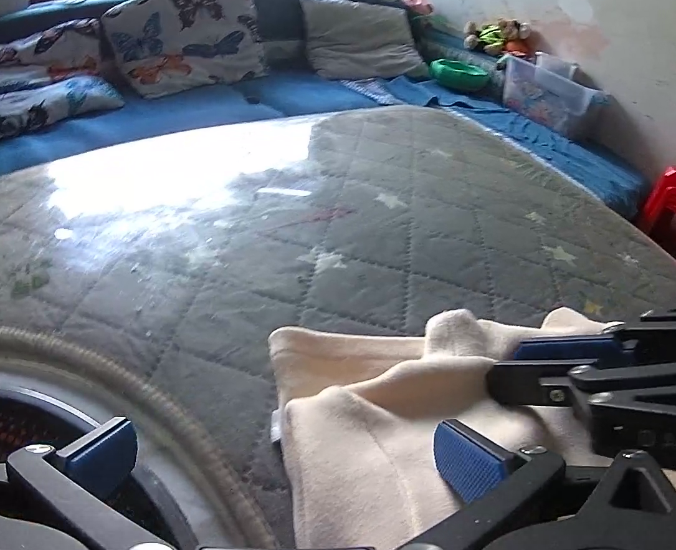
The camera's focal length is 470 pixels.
Prompt: How far away does pixel (357, 130) sit from the point where this was shot? Report lengths in metres.
Response: 0.47 m

Prompt: Along the viewing direction, how far away is pixel (304, 360)? Report lengths in metres.
Response: 0.19 m

Prompt: At what distance from the camera does pixel (348, 7) appear? Report lengths in metres.
Response: 1.91 m

Prompt: Of pixel (526, 33) and pixel (181, 83), which lies nearer to the camera?
Response: pixel (181, 83)

Prompt: closer one? pixel (176, 110) / pixel (555, 295)
Response: pixel (555, 295)

Prompt: Let me check the distance from pixel (176, 110) to pixel (304, 360). Report lengths in metres.
Response: 1.39 m

Prompt: Distance between pixel (181, 83) and pixel (526, 33) please
Report lengths in metres.
Response: 1.60 m

